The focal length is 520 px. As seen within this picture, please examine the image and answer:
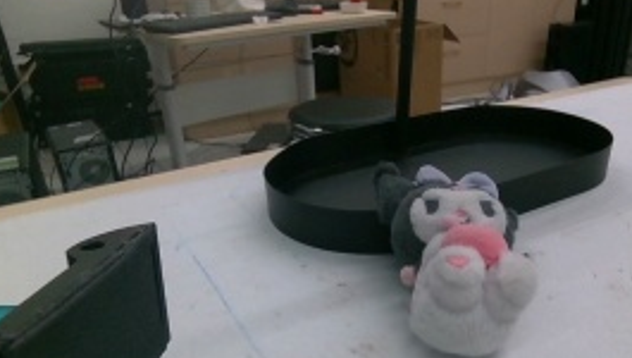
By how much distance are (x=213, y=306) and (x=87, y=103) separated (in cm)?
252.1

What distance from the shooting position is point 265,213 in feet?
1.247

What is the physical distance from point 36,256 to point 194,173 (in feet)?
0.651

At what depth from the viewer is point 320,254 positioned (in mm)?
319

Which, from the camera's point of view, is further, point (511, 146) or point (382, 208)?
point (511, 146)

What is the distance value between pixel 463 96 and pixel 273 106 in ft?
4.588

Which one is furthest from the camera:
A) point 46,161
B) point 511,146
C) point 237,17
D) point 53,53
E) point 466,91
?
point 466,91

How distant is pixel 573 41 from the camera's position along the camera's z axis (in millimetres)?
3021

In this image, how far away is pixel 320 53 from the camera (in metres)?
2.286

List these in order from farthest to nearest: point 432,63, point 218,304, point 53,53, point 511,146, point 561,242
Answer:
point 53,53, point 432,63, point 511,146, point 561,242, point 218,304

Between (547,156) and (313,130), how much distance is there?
2.755 ft

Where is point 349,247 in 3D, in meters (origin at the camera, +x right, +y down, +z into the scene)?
(0.021, 0.042, 0.316)

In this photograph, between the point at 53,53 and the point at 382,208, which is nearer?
the point at 382,208

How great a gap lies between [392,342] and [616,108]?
1.626 feet

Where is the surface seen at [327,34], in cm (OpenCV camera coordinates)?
(5.9, -63.9, 236.2)

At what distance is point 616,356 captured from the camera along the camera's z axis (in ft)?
0.707

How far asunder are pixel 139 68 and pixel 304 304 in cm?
253.9

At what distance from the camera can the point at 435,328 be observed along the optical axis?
0.208 m

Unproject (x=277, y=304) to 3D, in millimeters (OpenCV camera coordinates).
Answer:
(-20, 67, 274)

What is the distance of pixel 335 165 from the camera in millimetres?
449

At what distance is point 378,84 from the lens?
220.3cm

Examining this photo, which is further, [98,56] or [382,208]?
[98,56]

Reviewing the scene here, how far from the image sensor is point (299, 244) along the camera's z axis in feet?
1.094
